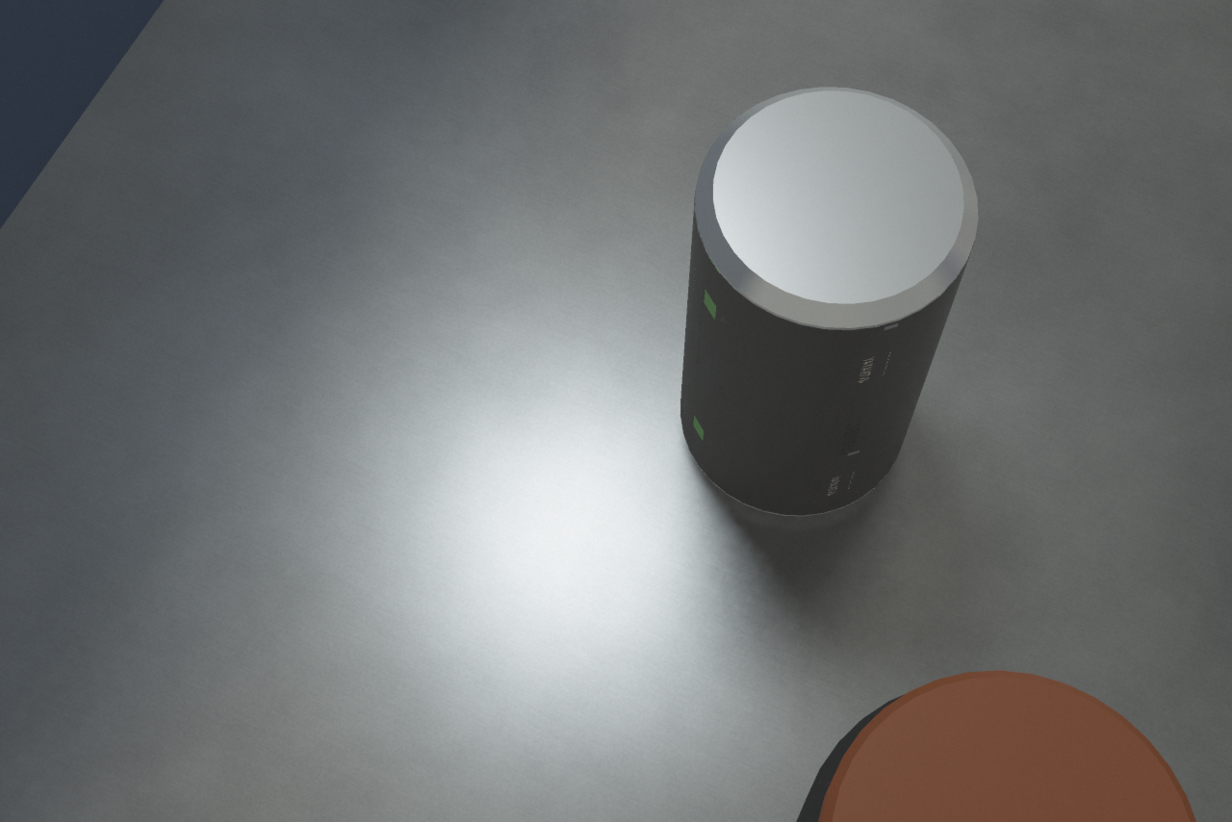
What distance separates the can near (818, 294) from the point at (895, 738)? Round it.
Answer: 10 cm.
Out of the point at (1078, 674) and the can near (818, 294), which is closer in?
Answer: The can near (818, 294).
Which lies at a shorter distance from the camera: the point at (1166, 787) or the point at (1025, 526)?
Answer: The point at (1166, 787).
Which one is less deep in the scene, the point at (102, 360) or the point at (772, 401)?
Answer: The point at (772, 401).
What is the distance between the point at (1025, 526) and the point at (772, 401), measured point to point? Round it.
Answer: 11 cm.
How far does the camera sit from the point at (1146, 592)? Round it.
Answer: 49 cm.
Camera-to-point at (895, 738) range? Round it.
Answer: 36 cm.
